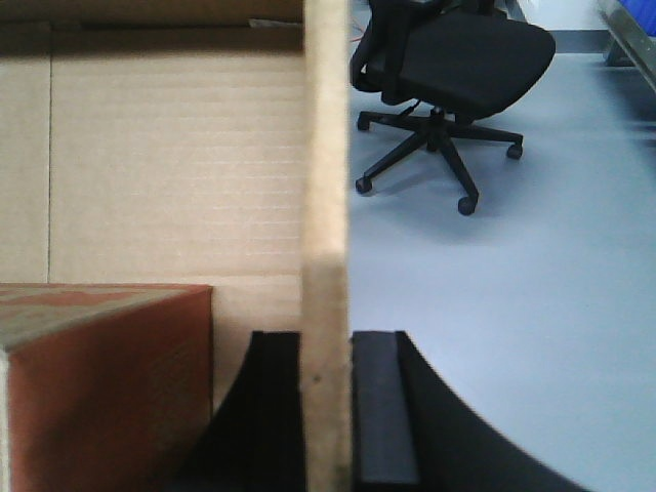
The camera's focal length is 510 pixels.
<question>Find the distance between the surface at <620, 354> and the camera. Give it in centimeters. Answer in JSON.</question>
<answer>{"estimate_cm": 105.0}</answer>
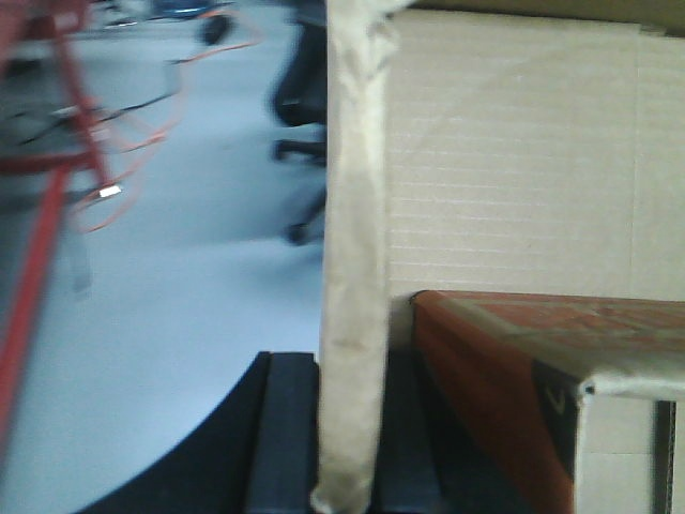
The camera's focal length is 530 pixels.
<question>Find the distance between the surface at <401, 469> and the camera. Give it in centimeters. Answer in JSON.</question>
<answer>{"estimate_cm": 7.5}</answer>
